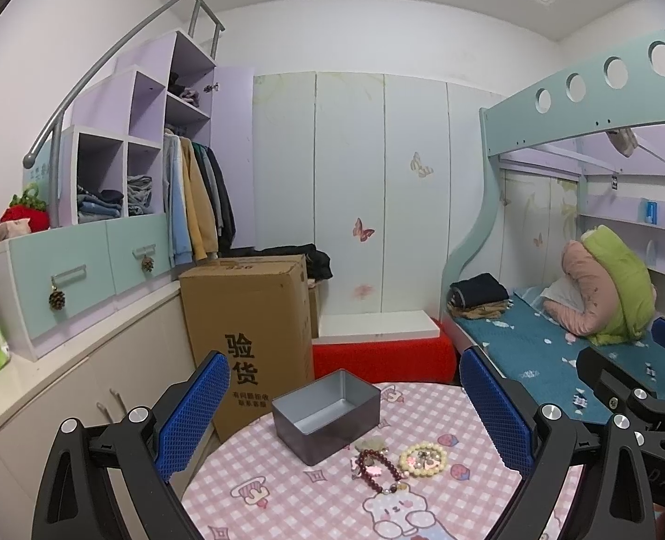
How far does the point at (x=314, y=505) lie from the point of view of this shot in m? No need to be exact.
Looks like 0.27 m.
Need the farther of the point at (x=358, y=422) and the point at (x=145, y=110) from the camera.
The point at (x=145, y=110) is the more distant one.
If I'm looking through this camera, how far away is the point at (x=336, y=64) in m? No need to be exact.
The point at (x=336, y=64) sits about 1.43 m away.
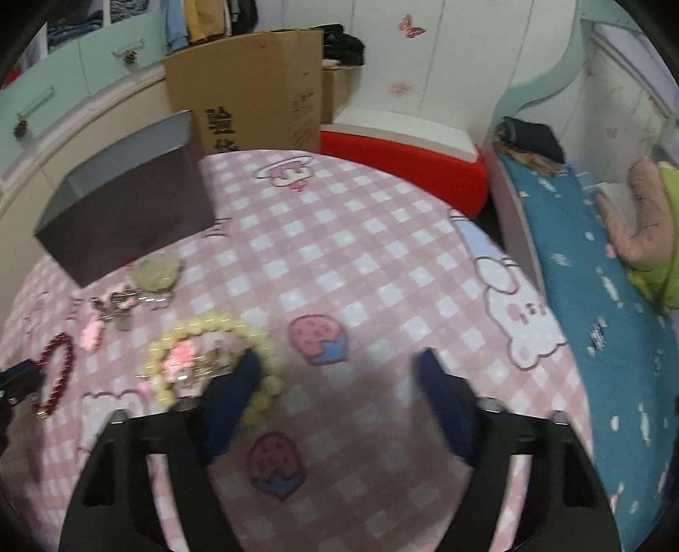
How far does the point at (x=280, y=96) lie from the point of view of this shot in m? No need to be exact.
Looks like 0.57 m.
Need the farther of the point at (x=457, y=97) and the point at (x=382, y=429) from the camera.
The point at (x=457, y=97) is the more distant one.
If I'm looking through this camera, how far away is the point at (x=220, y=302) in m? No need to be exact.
The point at (x=220, y=302) sits about 0.14 m away.
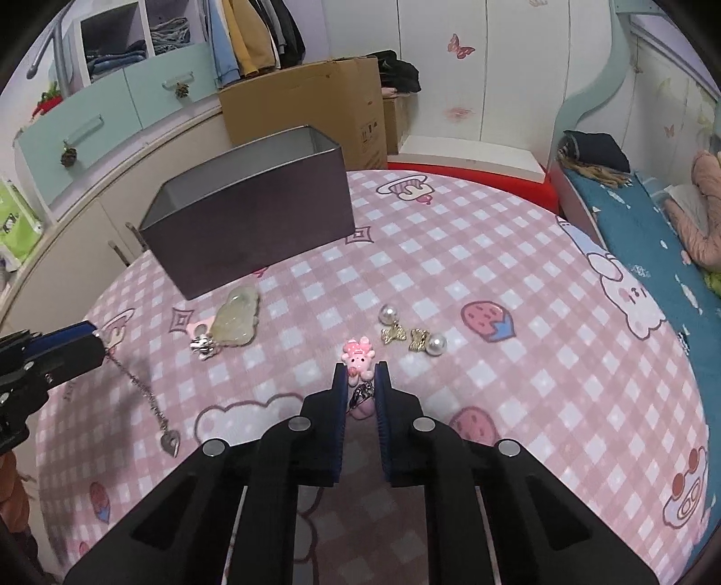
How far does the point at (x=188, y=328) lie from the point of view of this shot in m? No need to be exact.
Looks like 0.17 m.
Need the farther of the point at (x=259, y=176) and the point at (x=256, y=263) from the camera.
The point at (x=256, y=263) is the more distant one.
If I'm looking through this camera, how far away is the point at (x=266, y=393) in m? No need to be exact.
The point at (x=266, y=393) sits about 0.13 m away.
